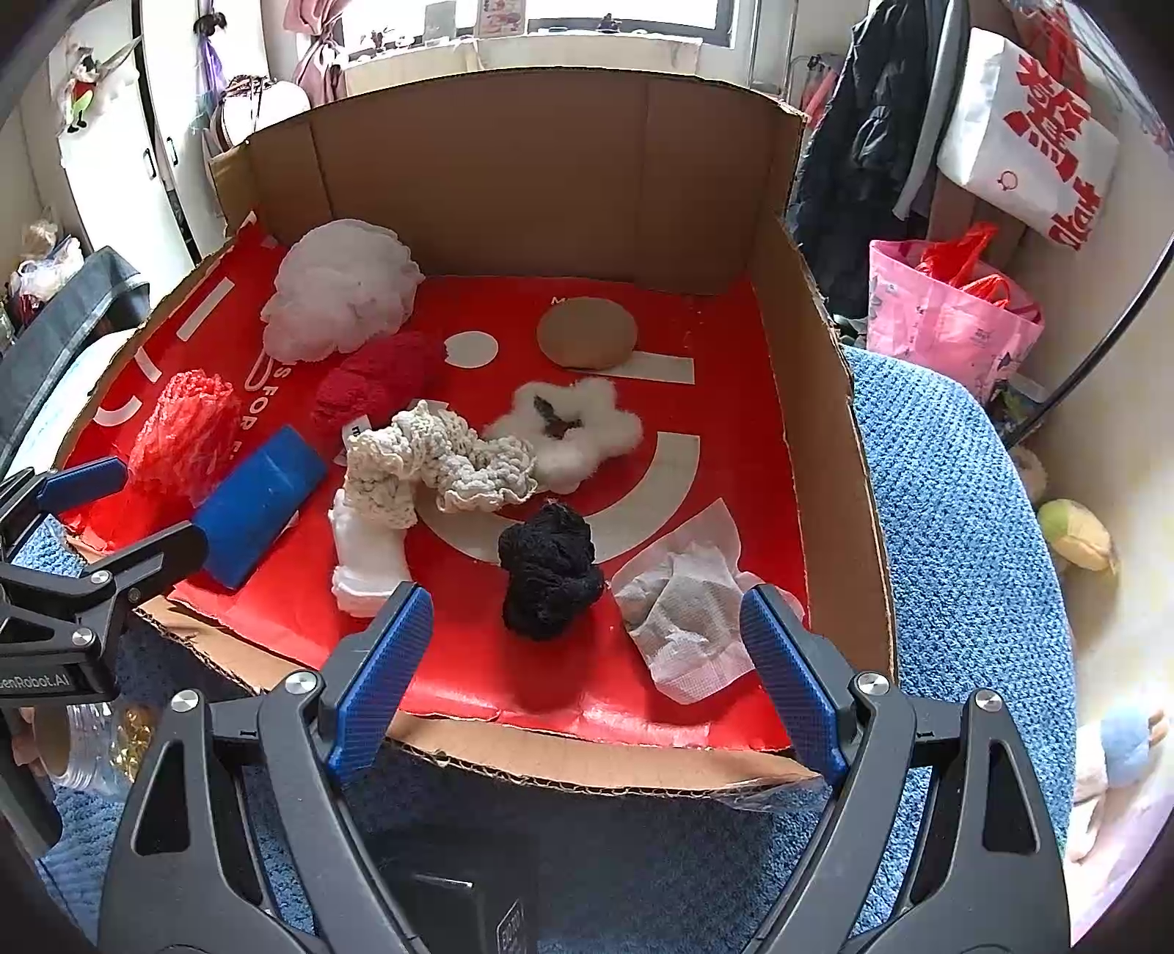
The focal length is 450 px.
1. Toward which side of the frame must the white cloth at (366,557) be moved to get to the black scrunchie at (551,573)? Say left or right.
Right.
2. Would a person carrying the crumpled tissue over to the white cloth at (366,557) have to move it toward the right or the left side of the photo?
Left.
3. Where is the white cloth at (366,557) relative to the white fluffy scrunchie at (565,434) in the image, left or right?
Left.
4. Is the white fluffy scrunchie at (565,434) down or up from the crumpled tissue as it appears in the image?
Up.
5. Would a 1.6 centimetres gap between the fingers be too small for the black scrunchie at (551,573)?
Yes.
